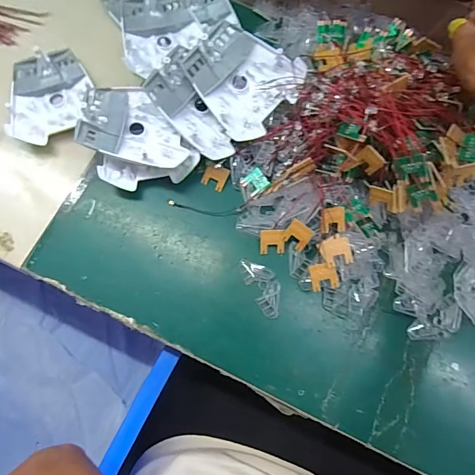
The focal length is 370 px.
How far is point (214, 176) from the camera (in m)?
0.400
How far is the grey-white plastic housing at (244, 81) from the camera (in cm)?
38.5
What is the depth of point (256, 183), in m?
0.393
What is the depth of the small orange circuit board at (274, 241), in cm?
38.5
